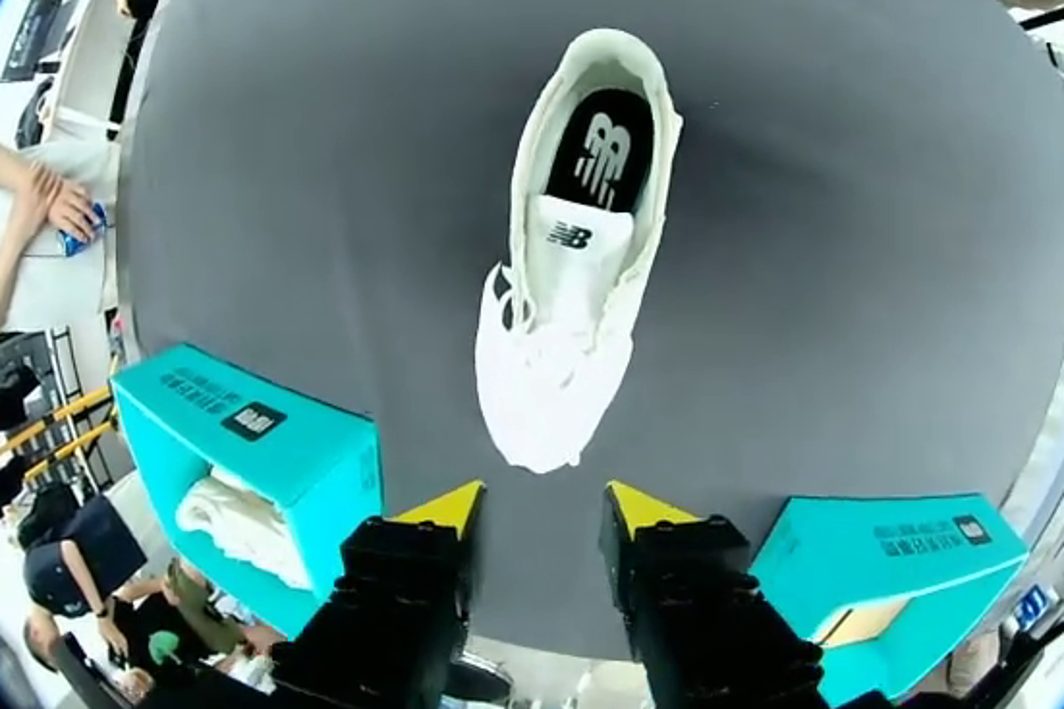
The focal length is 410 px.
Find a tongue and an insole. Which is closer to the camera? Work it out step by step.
Tongue: pixel (578, 244), depth: about 20.0 cm
Insole: pixel (603, 157), depth: about 23.4 cm
Comparison: 20.0 < 23.4
Answer: tongue
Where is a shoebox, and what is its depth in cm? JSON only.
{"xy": [290, 464], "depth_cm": 27.7}
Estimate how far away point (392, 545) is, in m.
0.079
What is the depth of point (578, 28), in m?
0.247
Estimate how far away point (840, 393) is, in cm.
28.2
